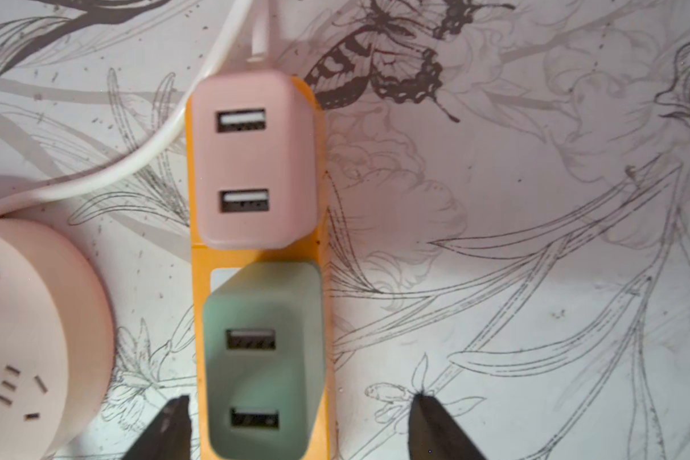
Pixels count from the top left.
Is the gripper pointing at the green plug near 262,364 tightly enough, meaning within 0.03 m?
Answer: yes
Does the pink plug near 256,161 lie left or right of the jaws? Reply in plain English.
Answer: Relative to the end effector, the pink plug near 256,161 falls on the left.
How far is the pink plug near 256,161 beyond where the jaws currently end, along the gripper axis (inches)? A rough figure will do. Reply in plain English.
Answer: Looking down the gripper's axis, the fingertips are behind the pink plug near 256,161 by 1 in.
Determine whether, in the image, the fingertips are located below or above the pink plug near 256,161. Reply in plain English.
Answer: The fingertips appear below the pink plug near 256,161 in the image.
